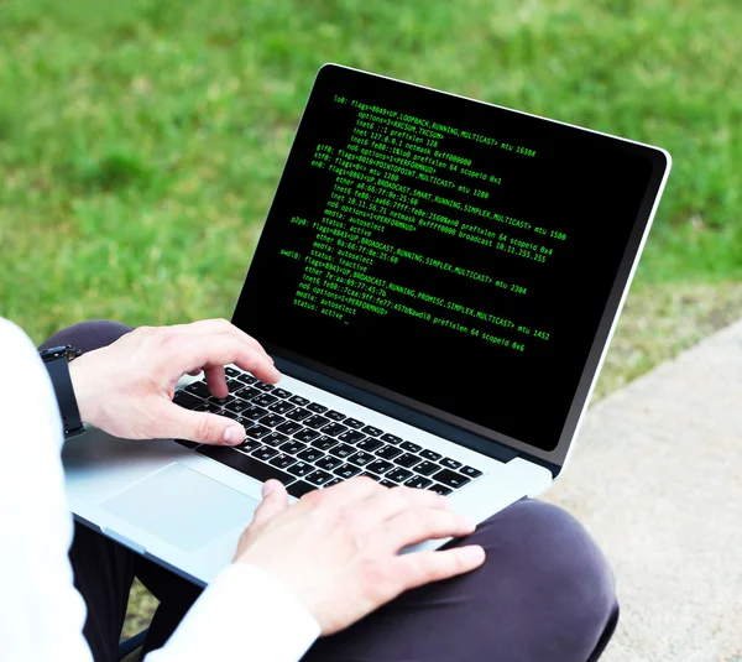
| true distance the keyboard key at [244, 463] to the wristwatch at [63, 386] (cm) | 13.5 |
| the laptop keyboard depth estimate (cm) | 118.2 |
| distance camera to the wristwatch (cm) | 112.2 |
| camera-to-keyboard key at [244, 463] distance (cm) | 115.3 |
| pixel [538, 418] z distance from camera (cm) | 116.4 |
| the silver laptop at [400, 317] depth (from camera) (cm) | 123.6 |
